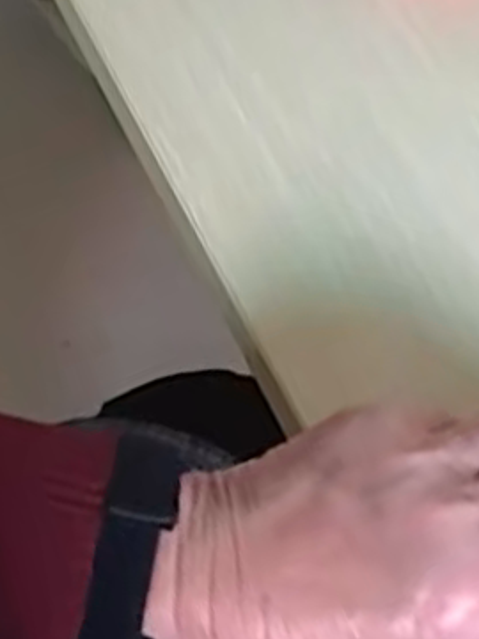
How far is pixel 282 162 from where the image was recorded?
1.554ft

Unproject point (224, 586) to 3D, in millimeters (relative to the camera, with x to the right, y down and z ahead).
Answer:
(-5, 75, 319)

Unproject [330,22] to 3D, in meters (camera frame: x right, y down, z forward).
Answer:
(0.046, -0.147, 0.518)

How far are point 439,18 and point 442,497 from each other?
0.278 metres

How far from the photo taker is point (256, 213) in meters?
0.458

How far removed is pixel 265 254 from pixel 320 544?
15.7cm

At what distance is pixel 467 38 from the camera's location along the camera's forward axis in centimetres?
50.2

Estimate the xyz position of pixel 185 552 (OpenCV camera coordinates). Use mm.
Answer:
(-16, 67, 321)

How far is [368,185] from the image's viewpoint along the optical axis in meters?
0.453

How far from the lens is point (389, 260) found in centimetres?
43.9

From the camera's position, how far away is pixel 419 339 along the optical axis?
431mm

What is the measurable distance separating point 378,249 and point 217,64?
0.145m

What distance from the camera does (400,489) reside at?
0.312 m

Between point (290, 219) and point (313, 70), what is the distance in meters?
0.099

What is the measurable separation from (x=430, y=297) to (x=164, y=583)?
0.174 m

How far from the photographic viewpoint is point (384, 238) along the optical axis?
17.43 inches

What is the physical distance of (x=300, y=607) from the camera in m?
0.314
